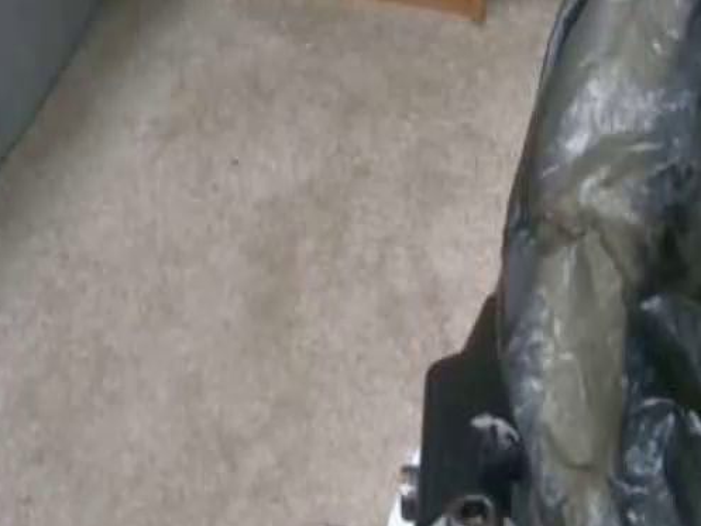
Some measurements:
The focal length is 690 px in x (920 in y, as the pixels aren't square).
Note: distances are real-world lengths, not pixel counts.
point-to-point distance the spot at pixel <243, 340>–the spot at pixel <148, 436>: 0.099 metres
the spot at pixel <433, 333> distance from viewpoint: 0.604 metres
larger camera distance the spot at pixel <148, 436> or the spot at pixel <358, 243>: the spot at pixel <358, 243>
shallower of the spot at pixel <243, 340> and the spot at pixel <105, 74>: the spot at pixel <243, 340>
